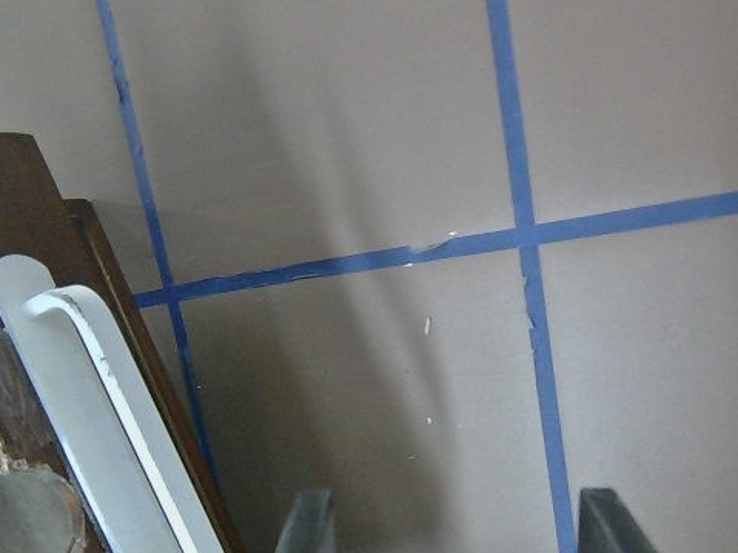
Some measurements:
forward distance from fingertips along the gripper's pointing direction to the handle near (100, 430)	13 cm.
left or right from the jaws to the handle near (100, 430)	Left.
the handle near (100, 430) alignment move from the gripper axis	14 cm left and 2 cm down.
